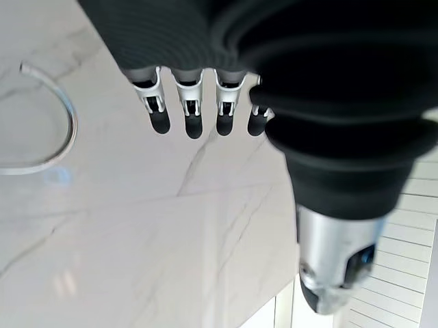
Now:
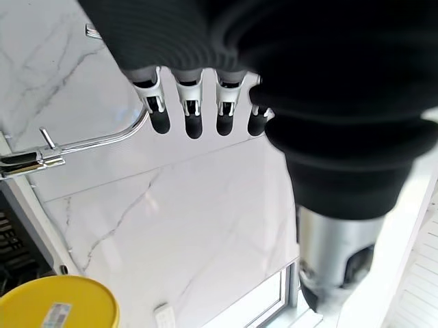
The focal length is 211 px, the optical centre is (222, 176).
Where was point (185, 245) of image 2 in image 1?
[85, 314]
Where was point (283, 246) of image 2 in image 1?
[212, 319]
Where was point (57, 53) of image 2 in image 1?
out of view
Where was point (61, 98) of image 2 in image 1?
out of view
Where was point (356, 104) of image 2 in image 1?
on the gripper
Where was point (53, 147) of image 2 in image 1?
out of view
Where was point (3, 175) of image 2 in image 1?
out of view
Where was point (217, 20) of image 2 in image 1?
on the gripper
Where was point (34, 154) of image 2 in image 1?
out of view
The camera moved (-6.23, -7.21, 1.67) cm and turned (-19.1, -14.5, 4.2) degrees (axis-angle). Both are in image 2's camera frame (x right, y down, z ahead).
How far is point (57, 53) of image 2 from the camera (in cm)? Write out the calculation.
Match in image 1: out of view, so can't triangulate
Depth: about 46.9 cm
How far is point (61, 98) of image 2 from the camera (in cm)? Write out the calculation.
Match in image 1: out of view, so can't triangulate
Depth: about 49.5 cm
